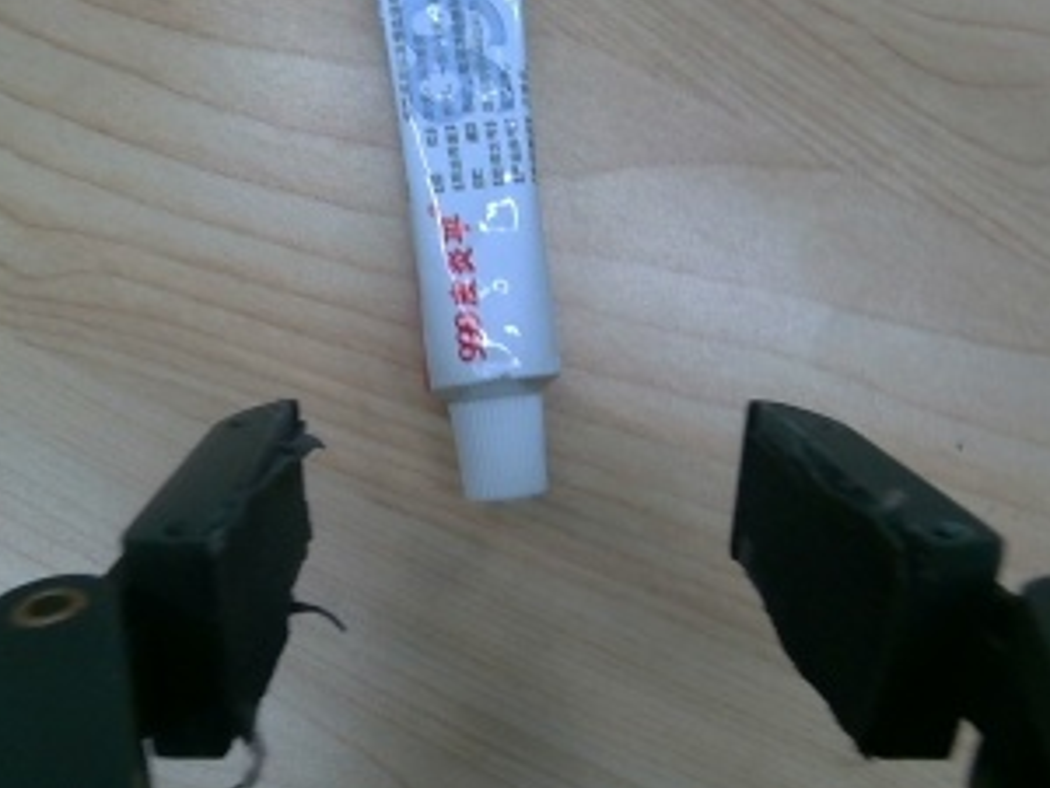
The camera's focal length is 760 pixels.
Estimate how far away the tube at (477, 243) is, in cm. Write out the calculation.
Actual size ≈ 1.9 cm
Edge pixels: (416, 249), (542, 237)
Size in the image = √((542 - 416)² + (249 - 237)²) = 127 px
Distance from the camera = focal length · actual size / size in the image = 760 · 1.9 / 127 = 11.4 cm
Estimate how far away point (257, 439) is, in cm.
8.6
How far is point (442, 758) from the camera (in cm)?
13.6
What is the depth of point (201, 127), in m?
0.127
